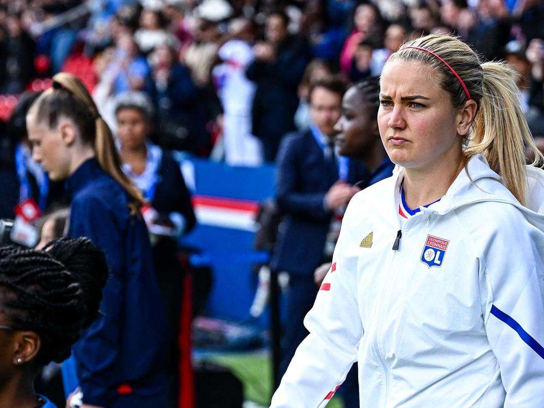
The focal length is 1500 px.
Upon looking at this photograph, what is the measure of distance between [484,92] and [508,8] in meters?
9.98

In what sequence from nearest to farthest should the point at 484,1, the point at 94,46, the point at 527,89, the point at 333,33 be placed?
the point at 527,89, the point at 484,1, the point at 333,33, the point at 94,46

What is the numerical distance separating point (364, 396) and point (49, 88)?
94.3 inches

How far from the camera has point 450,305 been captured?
3134 mm

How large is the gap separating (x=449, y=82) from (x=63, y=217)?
2518mm

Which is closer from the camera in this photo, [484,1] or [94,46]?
[484,1]

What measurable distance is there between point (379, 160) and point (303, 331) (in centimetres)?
267

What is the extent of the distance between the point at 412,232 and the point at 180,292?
4.85 metres

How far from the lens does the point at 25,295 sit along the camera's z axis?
9.13ft

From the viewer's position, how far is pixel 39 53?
68.9 feet

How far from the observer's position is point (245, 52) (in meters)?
14.9

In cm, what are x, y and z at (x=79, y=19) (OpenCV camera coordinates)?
(-279, -267, 2199)

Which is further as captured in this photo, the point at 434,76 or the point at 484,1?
the point at 484,1

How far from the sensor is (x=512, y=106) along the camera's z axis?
341 cm

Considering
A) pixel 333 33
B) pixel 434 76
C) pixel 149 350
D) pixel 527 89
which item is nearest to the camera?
pixel 434 76

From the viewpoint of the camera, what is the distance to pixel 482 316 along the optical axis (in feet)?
10.3

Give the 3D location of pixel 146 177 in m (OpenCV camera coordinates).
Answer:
(-0.69, -0.15, 8.26)

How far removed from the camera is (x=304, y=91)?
1193 centimetres

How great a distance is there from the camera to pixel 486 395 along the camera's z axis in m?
3.10

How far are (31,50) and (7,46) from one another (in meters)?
0.61

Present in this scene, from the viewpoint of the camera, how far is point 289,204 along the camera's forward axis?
8097 mm

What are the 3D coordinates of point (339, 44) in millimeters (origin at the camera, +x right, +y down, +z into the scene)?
(616, -1456, 13836)

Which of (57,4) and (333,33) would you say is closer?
(333,33)
